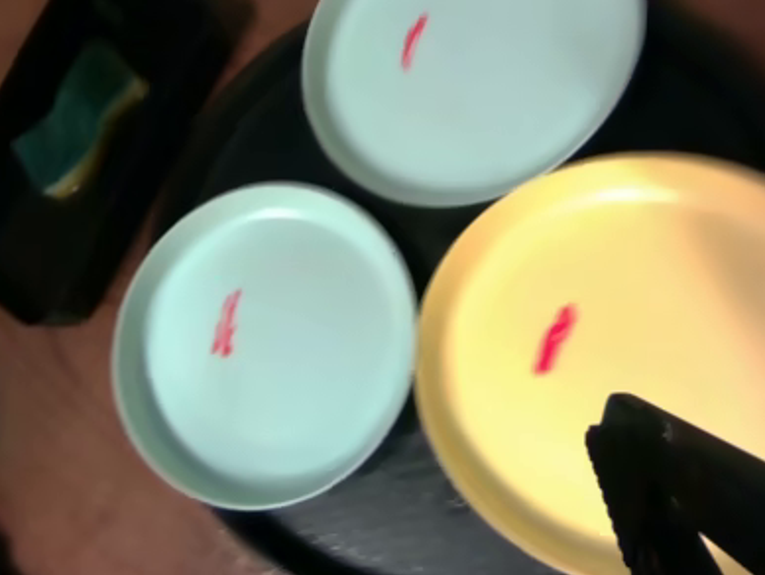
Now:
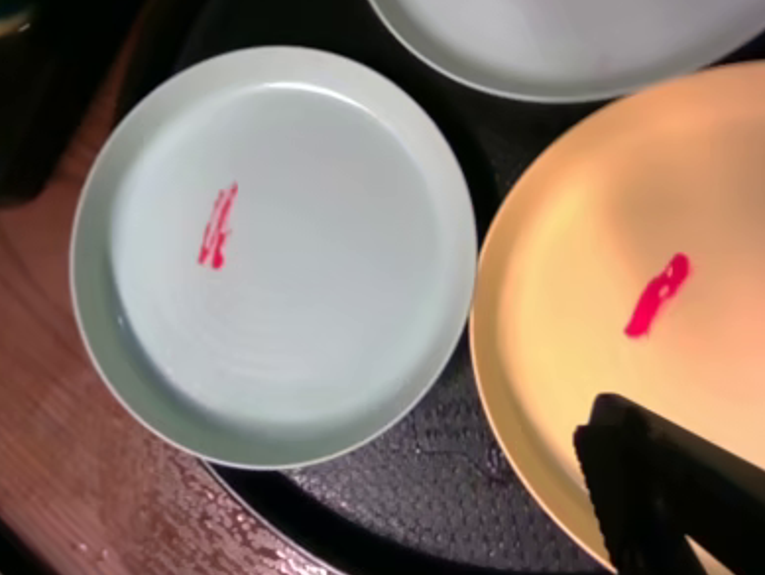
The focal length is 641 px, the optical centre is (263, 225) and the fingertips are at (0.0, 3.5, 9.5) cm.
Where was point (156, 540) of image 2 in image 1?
out of view
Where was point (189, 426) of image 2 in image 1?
[204, 482]
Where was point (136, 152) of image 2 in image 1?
[163, 272]
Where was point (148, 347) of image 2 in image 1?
[175, 425]
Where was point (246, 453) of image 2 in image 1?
[245, 498]
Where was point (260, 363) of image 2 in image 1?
[260, 429]
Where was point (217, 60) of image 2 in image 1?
[221, 197]
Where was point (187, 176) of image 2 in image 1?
[202, 287]
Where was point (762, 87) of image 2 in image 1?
[595, 175]
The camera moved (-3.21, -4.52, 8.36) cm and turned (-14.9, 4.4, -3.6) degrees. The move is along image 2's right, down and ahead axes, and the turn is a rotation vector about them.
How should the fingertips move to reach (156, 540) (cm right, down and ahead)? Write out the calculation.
In image 1: out of view, so can't triangulate
Depth ≈ 32.7 cm
Right of the camera = (x - centre x) · depth / focal length = (156 - 263) · 32.7 / 641 = -5.5 cm
Down from the camera = (y - centre y) · depth / focal length = (540 - 225) · 32.7 / 641 = 16.1 cm
Offset = (right, down, depth) - fingertips = (-5.5, 16.1, 32.7) - (0.0, 3.5, 9.5) = (-5.5, 12.6, 23.2) cm
Is that point where the fingertips would close? no
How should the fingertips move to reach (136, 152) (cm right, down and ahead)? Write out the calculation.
In image 1: (163, 272)
Lens distortion: small
Without the rotation = (163, 272) rotated by (14.9, -4.4, 3.6) degrees = (112, 95)
Parallax in y = 95 - 152 = -57 px
Pixels from centre = 95 - 225 = -130 px
Depth = (focal length · move down - pixels from centre · move ahead) / parallax = (641 · (-4.52) - (-130) · 8.36) / (-57) = (-2897.32 - (-1086.8)) / (-57) = -1810.52 / (-57) = 31.8 cm
Right of the camera = (x - centre x) · depth / focal length = (136 - 263) · 31.8 / 641 = -6.3 cm
Down from the camera = (y - centre y) · depth / focal length = (152 - 225) · 31.8 / 641 = -3.6 cm
Offset = (right, down, depth) - fingertips = (-6.3, -3.6, 31.8) - (0.0, 3.5, 9.5) = (-6.3, -7.1, 22.3) cm
Is that point where the fingertips would close? no
